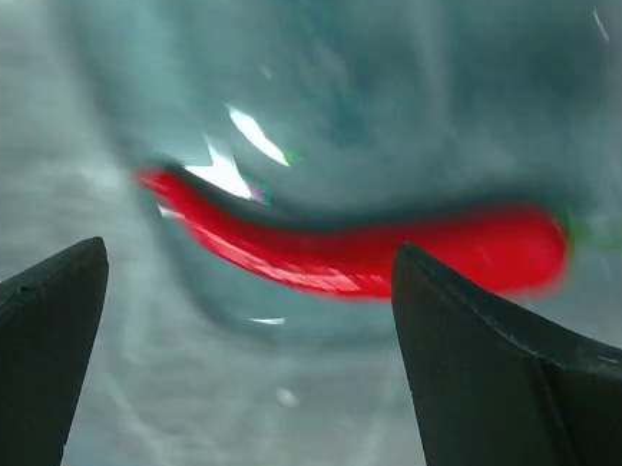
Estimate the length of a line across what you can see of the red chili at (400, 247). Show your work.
Actual size ≈ 14.3 cm
Edge pixels: (186, 227), (563, 263)
Apparent size = sqrt((563 - 186)^2 + (263 - 227)^2) = 379 px
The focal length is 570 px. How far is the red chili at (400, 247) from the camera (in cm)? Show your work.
Depth = focal length * actual size / apparent size = 570 * 14.3 / 379 = 21.5 cm
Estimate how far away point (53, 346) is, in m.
0.114
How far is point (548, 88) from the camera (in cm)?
20.1
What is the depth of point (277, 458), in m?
0.295
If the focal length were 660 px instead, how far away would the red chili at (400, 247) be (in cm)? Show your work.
Depth = focal length * actual size / apparent size = 660 * 14.3 / 379 = 24.9 cm
